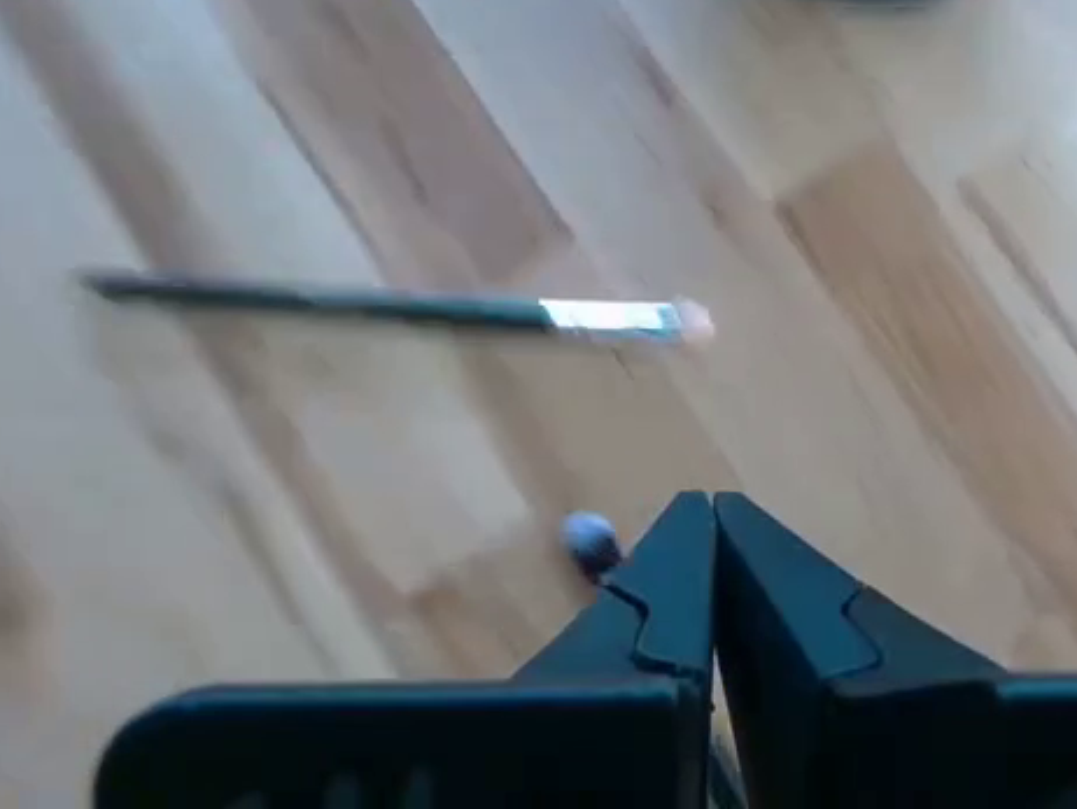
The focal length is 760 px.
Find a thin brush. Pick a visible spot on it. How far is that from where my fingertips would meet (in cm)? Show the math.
Where the fingertips would meet: at (721, 522), depth ≈ 10.9 cm
Thin brush: at (583, 318), depth ≈ 17.8 cm
Ahead = object depth - fingertip depth = 17.8 - 10.9 = 6.9 cm
Right of the fingertips ≈ -2.5 cm
Down from the fingertips ≈ -3.6 cm
Distance = √(ahead² + right² + down²) = √(6.9² + (-2.5)² + (-3.6)²) = 8.2 cm
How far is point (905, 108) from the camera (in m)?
0.192
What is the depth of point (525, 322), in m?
0.177
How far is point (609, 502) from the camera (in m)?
0.172
